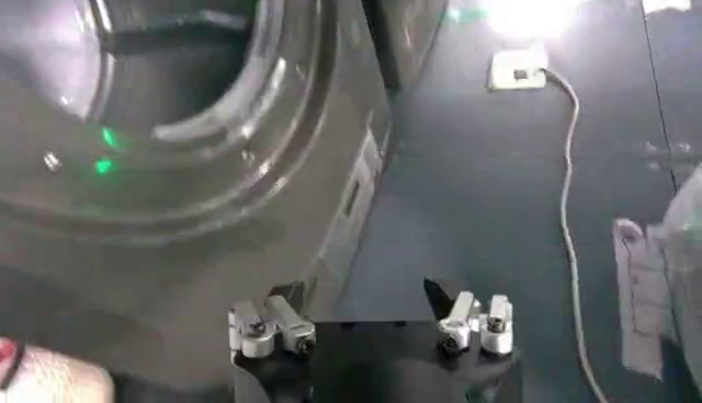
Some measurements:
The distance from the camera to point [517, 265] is 53 centimetres.
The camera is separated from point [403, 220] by 62 centimetres.
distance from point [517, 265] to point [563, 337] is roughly 11 centimetres
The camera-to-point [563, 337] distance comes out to 46 centimetres.
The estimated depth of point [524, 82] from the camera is 68 centimetres.
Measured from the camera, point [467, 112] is 70 centimetres away.
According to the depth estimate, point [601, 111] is 61 centimetres from the camera.
